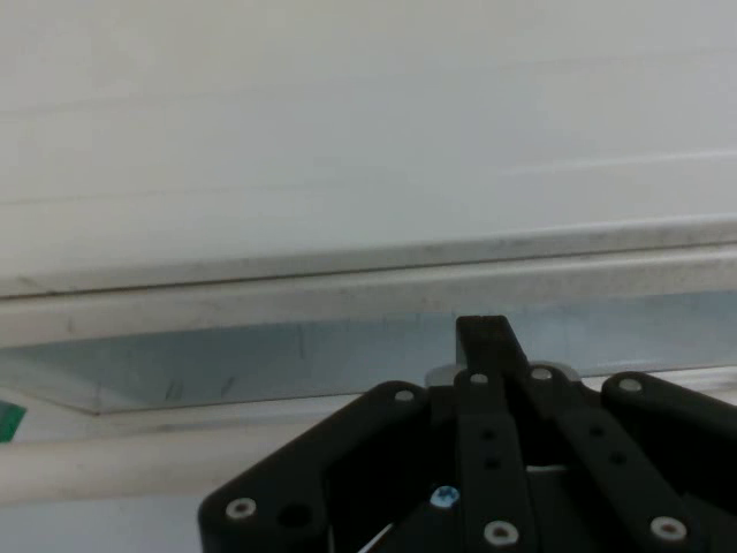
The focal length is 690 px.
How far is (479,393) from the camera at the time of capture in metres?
0.141

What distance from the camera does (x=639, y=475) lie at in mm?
106

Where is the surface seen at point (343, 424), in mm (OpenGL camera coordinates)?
(-5, -28, -132)

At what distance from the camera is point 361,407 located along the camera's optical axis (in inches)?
5.44

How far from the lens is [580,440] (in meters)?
0.117

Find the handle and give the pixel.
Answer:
(115,472)

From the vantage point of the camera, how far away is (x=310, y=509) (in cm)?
10.8

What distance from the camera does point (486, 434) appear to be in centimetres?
12.1

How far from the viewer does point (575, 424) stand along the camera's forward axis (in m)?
0.122

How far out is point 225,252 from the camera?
0.167 m
